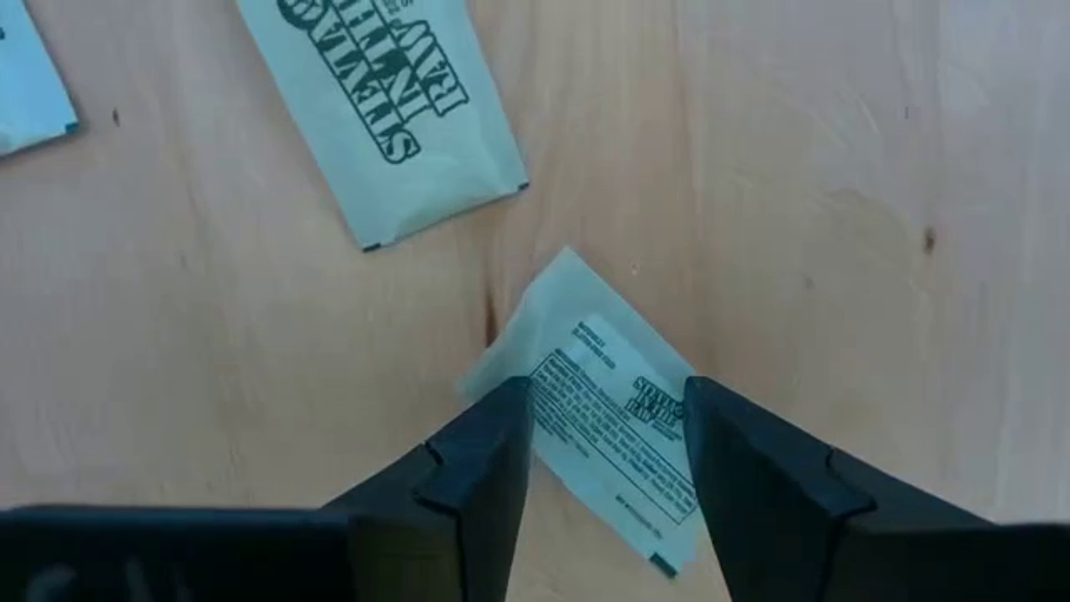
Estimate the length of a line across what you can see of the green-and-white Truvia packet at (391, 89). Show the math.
Real size ≈ 3.0 cm
Endpoints: (300, 127), (480, 54)
Size in the image = √((480 − 300)² + (127 − 54)²) = 194 px
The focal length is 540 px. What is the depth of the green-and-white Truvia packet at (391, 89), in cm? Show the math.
Depth = focal length × real size / size in the image = 540 × 3.0 / 194 = 8.4 cm
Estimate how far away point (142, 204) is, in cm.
8.9
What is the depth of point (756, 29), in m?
0.085
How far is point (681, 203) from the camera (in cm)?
9.0
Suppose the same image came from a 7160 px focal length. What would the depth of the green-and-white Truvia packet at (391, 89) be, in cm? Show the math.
Depth = focal length × real size / size in the image = 7160 × 3.0 / 194 = 110.7 cm
